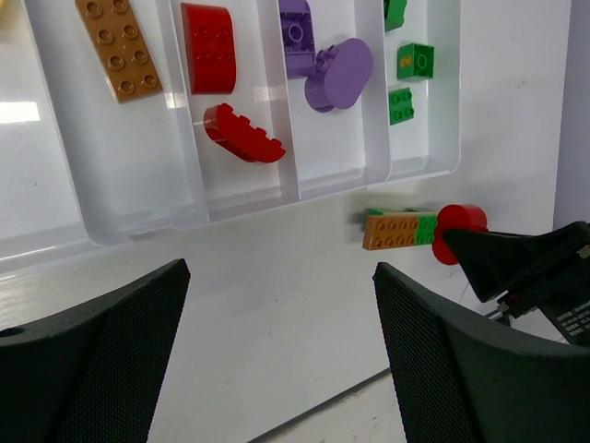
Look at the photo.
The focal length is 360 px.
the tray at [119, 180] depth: 259 mm
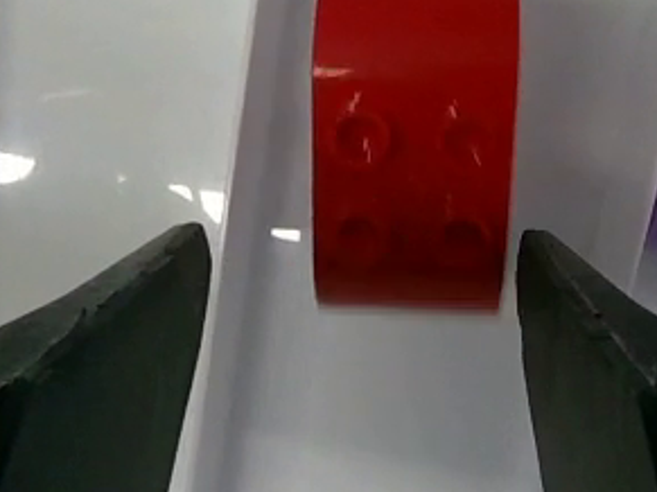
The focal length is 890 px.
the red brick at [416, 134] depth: 139 mm
